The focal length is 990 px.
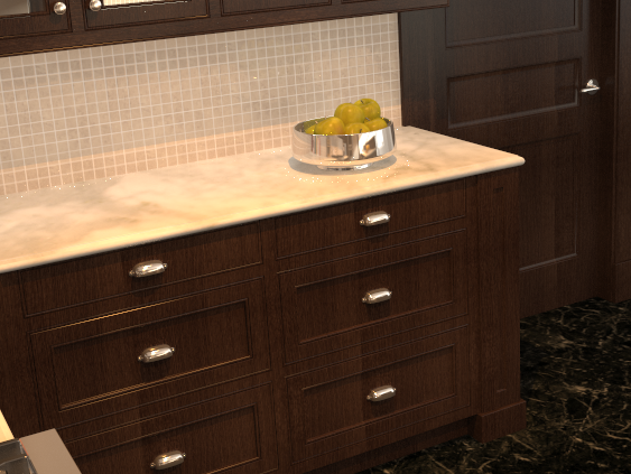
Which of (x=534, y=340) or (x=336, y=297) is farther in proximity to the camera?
(x=534, y=340)

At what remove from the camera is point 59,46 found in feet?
8.38

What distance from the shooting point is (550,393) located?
3.45m

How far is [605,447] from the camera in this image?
310 centimetres

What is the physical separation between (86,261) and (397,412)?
1.09 m

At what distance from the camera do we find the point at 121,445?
8.52ft

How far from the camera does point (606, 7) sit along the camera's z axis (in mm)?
3853

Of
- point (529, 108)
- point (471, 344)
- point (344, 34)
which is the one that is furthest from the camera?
point (529, 108)

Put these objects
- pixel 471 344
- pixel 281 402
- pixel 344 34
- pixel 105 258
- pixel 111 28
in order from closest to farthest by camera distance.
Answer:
pixel 105 258, pixel 111 28, pixel 281 402, pixel 471 344, pixel 344 34

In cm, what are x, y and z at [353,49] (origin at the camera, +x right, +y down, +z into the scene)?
(13, -63, 331)

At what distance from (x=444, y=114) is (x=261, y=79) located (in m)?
0.81

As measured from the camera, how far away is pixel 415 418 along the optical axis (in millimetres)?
3036

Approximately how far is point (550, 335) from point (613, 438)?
0.80m

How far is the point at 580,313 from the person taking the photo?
13.5ft

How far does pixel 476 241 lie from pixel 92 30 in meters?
1.27

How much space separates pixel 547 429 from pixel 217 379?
1.17 metres

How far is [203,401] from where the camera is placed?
8.76 ft

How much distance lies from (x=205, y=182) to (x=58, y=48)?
0.58 metres

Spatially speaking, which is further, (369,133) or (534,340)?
(534,340)

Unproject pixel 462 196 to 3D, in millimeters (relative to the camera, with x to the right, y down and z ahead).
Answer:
(433, -120, 2913)

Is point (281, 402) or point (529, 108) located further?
point (529, 108)

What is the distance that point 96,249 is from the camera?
7.87 ft

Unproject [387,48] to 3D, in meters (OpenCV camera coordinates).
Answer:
(0.25, -0.65, 3.37)
